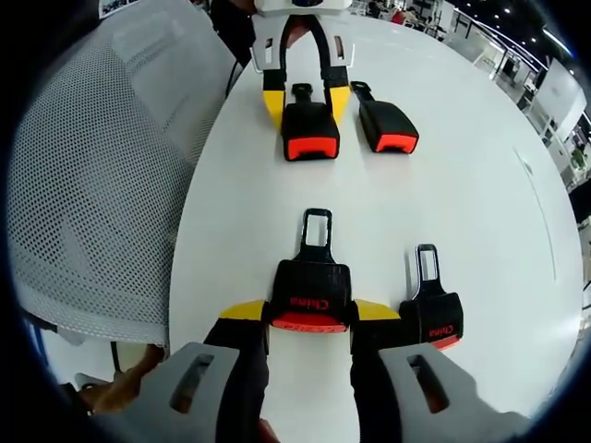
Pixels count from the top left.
The estimated depth of the point at 263,55 from the camera is 13.1 centimetres.
Between the point at 307,269 and the point at 295,190, the one that lies farther from the camera is the point at 295,190.
From the camera's viewpoint, the farther of the point at 182,308 and the point at 404,230 is the point at 404,230.
The depth at the point at 369,230 is 15.1 centimetres.
A straight line from the point at 146,230 to the point at 369,230 would be 19.6 centimetres long.
The distance between the lens and the point at 146,230 is 13.5 centimetres.
Going straight from the point at 307,269 to the point at 182,308 covers 10.5 centimetres.
